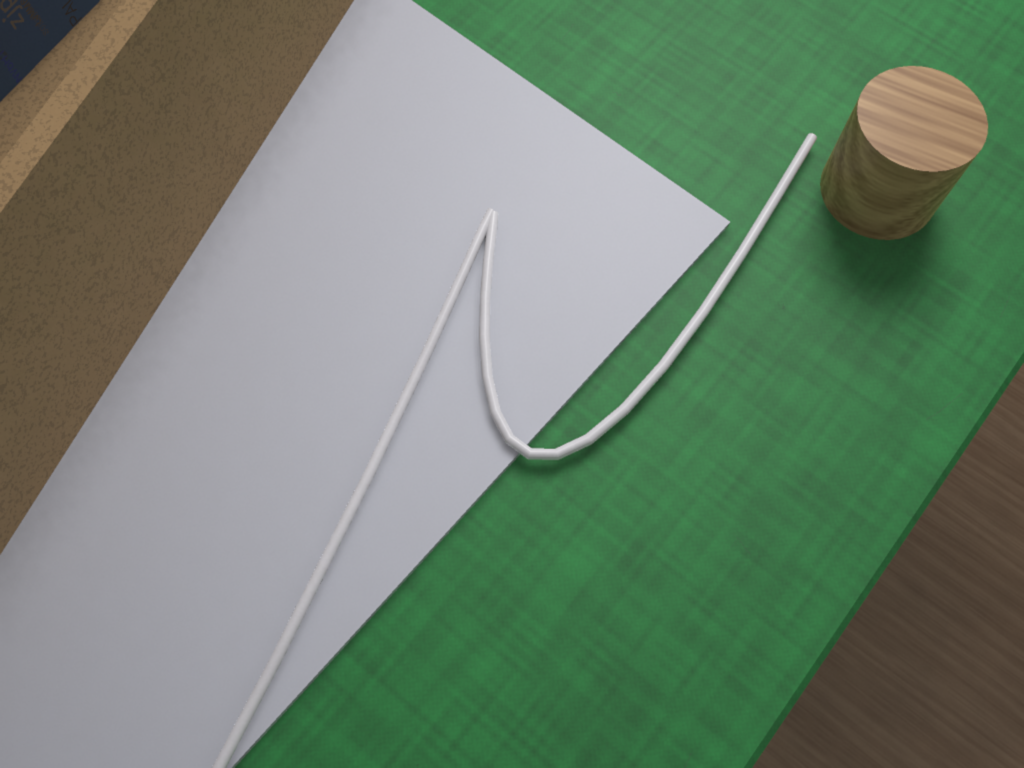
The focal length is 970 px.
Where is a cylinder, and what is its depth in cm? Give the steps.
Position in the image: (902, 151)
Opposite edges: (849, 118), (952, 187)
Apparent size = sqrt((952 - 849)^2 + (187 - 118)^2) = 124 px
Real size: about 3.5 cm
Distance = focal length * real size / apparent size = 970 * 3.5 / 124 = 27.4 cm
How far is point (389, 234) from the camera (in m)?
0.295
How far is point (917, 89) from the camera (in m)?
0.274
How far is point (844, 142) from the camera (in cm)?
28.1
